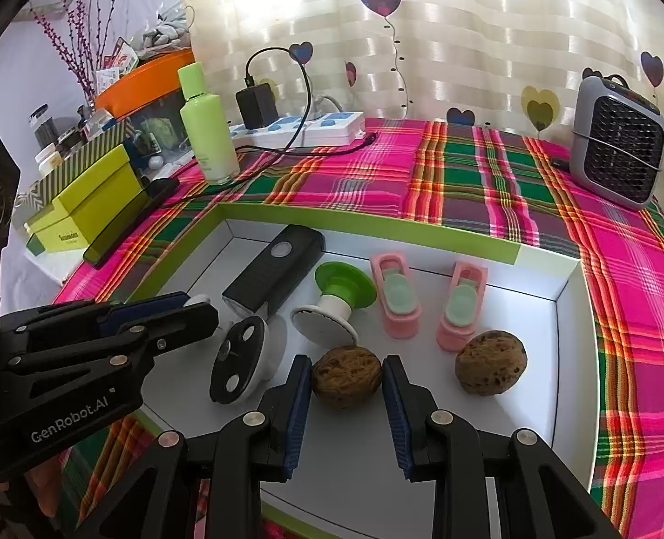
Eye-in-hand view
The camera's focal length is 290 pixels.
How far away does the brown walnut near (346, 377) sit from the point where this was shot?
10.4 centimetres

How far away does the round black-and-white disc near (243, 366) sit from the point where this was shot?
11.6 centimetres

How far away does the spot at (145, 249) sit from the point where this was shot?
25.0 centimetres

How far away does the shallow white tray near (573, 333) sit from the point where this was shot?
9.7 centimetres

How far away does the spot at (484, 128) sit from the point where this was shot?
36.0 centimetres

How far away does the spot at (221, 225) sit from the point where this was shot?
20.8 centimetres

Can you tell me whether the spot at (335, 501) or the spot at (140, 113) is closer to the camera?
the spot at (335, 501)

